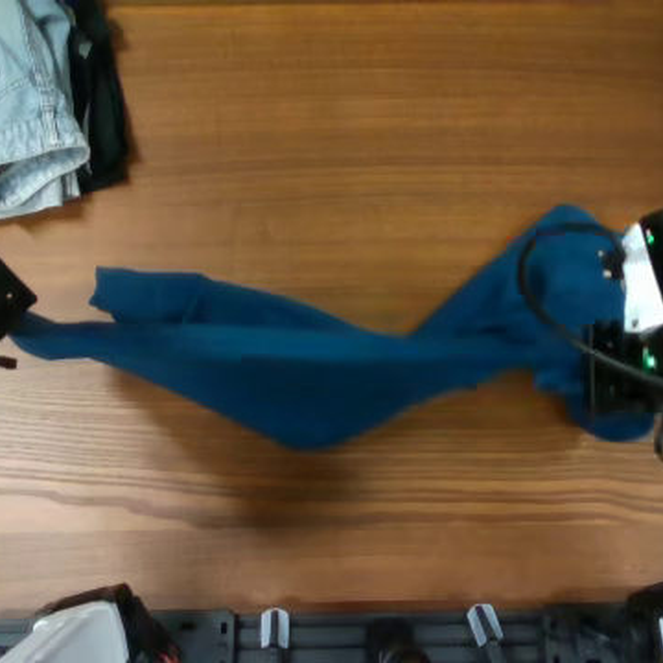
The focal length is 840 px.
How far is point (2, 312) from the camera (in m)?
0.628
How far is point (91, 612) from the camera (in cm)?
65.0
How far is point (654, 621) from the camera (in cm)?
68.3
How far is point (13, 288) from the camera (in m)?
0.630
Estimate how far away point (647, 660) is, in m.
0.711
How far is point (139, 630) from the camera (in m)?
0.699
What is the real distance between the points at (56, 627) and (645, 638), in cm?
46.8
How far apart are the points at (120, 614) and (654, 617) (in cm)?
43.2
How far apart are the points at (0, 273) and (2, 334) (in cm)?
5.0
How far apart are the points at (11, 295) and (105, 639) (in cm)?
27.3
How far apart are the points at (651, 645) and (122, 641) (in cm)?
43.2
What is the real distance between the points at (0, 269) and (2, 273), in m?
0.003
